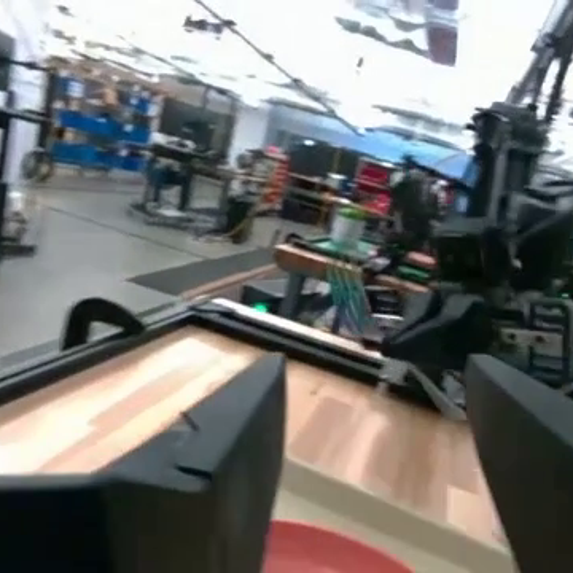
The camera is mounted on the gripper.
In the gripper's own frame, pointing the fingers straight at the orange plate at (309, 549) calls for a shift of 0.033 m to the left and 0.226 m down.
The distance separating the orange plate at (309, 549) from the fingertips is 0.283 m.
